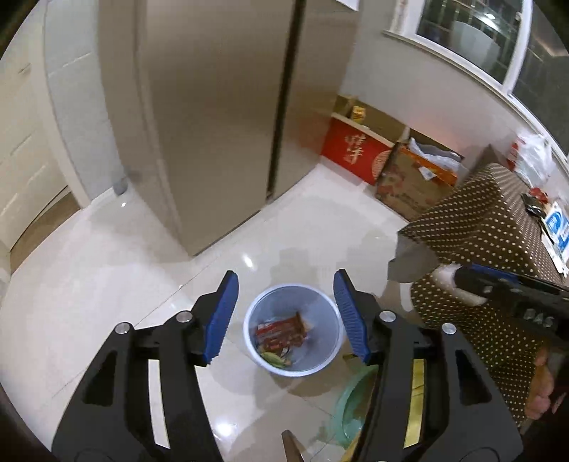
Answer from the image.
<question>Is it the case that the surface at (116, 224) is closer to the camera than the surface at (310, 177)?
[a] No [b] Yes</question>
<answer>b</answer>
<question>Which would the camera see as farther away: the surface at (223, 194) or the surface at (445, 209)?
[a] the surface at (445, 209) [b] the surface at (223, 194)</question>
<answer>b</answer>
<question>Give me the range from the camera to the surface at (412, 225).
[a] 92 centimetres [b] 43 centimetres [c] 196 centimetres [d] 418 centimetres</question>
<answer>b</answer>
